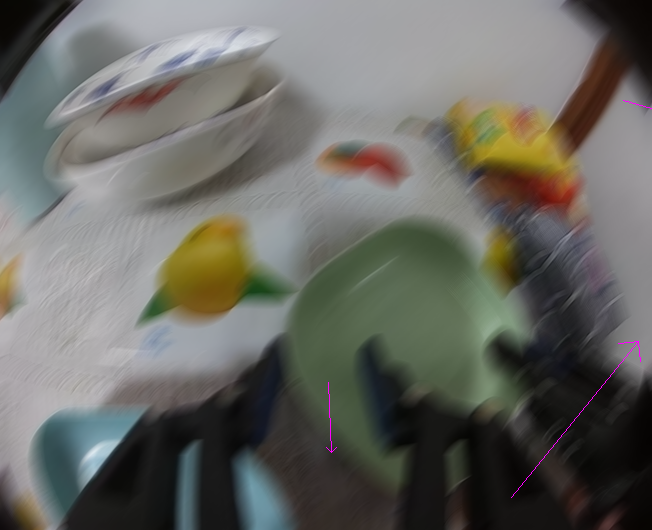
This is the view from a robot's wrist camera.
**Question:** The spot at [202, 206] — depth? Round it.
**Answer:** 15 cm.

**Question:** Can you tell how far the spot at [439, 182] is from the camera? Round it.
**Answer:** 23 cm.

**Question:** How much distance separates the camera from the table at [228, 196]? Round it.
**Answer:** 16 cm.

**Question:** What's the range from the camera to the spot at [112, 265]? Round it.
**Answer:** 13 cm.

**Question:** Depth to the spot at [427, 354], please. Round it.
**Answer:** 14 cm.

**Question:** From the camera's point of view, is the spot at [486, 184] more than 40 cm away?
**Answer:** No.

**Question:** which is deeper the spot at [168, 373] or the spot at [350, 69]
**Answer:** The spot at [350, 69].

